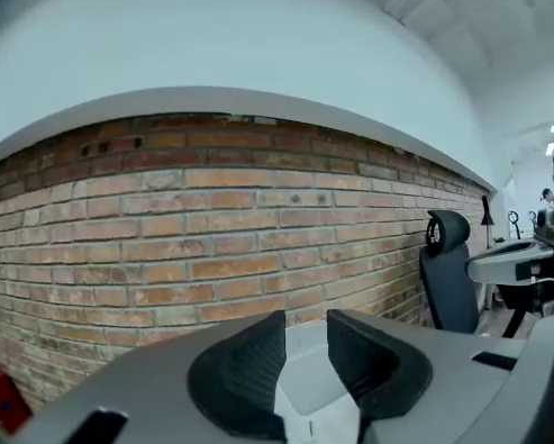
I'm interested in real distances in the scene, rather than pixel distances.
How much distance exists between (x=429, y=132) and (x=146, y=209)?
1003 mm

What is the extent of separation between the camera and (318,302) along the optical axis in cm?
46.8

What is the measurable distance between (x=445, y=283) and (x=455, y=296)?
0.096 m

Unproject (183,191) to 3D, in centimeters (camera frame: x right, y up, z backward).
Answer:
(-23.5, 7.7, -40.9)

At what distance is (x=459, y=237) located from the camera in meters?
0.443

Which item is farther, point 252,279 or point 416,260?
point 416,260

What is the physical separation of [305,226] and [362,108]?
0.378m

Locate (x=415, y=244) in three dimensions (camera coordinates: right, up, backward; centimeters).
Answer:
(60.3, -9.6, -59.4)

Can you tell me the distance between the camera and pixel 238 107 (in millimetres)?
380

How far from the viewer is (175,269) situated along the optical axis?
0.390 m

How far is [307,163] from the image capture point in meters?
0.494

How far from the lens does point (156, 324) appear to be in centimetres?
36.2

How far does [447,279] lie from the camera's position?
40.6cm

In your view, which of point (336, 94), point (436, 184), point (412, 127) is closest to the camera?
point (336, 94)

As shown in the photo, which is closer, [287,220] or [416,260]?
[287,220]

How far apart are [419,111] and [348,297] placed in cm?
77.9

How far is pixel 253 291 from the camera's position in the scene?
0.429 meters

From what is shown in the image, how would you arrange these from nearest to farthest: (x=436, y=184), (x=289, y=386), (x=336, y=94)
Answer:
(x=289, y=386) < (x=336, y=94) < (x=436, y=184)

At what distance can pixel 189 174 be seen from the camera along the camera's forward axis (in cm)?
41.4

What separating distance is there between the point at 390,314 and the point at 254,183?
70.3cm

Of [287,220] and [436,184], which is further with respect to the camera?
[436,184]

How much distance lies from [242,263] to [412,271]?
2.311 ft

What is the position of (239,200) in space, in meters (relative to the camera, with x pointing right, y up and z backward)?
(-0.096, 0.055, -0.441)
